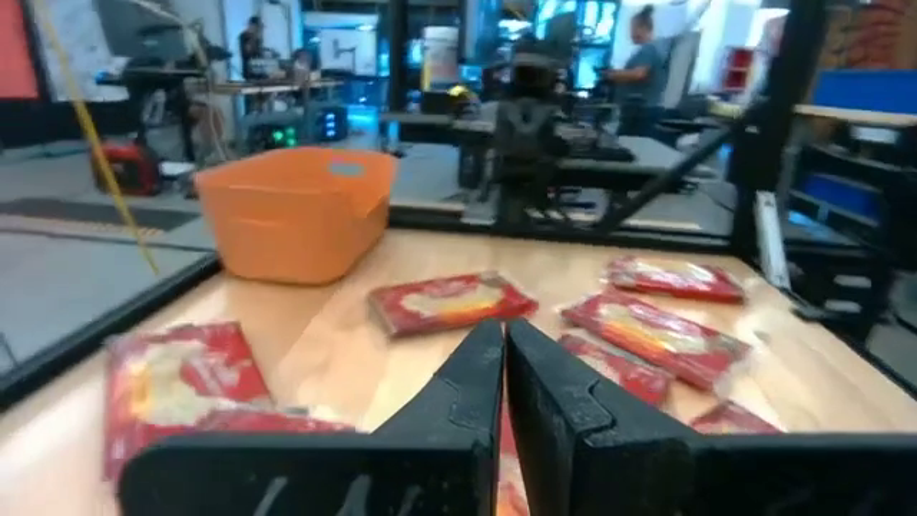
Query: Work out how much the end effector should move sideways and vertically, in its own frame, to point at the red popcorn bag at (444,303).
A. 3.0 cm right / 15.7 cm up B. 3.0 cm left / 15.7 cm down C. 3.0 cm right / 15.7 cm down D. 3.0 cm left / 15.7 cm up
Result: B.
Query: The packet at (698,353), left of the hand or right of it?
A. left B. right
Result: B.
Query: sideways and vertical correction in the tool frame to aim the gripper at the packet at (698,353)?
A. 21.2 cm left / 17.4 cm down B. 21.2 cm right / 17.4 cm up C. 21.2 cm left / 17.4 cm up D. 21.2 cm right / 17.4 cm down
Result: D.
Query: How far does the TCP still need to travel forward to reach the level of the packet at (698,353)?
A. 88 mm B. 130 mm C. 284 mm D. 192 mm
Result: C.
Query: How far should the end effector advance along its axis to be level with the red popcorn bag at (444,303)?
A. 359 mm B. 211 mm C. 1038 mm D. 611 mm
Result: A.
